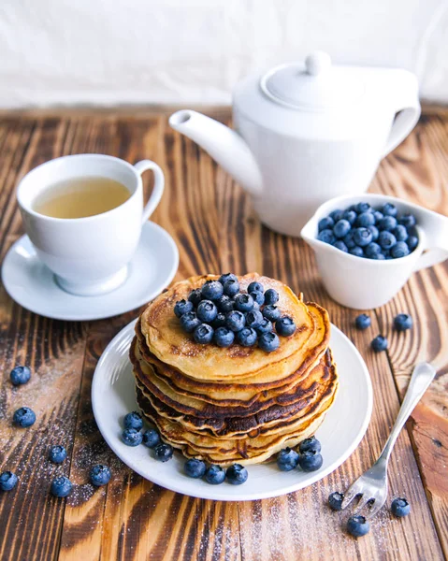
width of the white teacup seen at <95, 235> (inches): 4
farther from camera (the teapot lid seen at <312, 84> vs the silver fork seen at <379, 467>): teapot lid
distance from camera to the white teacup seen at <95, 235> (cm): 68
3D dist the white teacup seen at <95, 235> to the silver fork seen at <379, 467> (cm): 26
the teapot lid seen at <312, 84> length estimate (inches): 3
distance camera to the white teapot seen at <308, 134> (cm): 72
